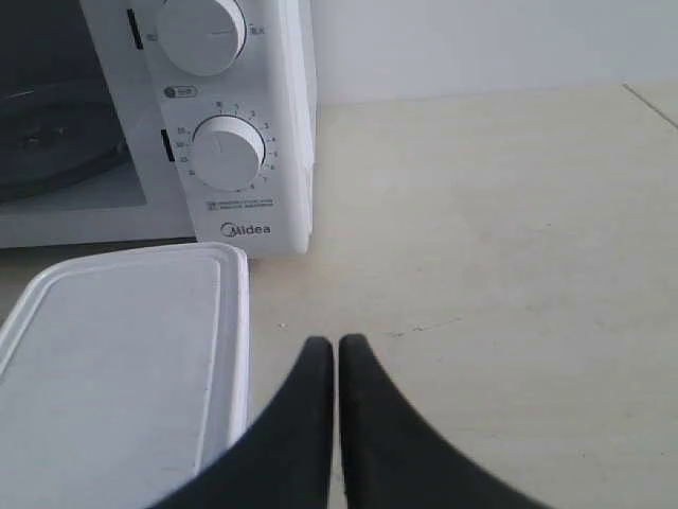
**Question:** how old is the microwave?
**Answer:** Can't tell its age from a photo.

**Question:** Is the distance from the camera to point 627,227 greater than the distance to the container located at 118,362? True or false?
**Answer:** True.

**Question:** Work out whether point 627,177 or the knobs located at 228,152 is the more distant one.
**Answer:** Point 627,177.

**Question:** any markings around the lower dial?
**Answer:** Yes, small numbers are printed in a ring around it.

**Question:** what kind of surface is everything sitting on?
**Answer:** light beige countertop or tabletop

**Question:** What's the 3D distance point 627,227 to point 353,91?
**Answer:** 0.367 metres.

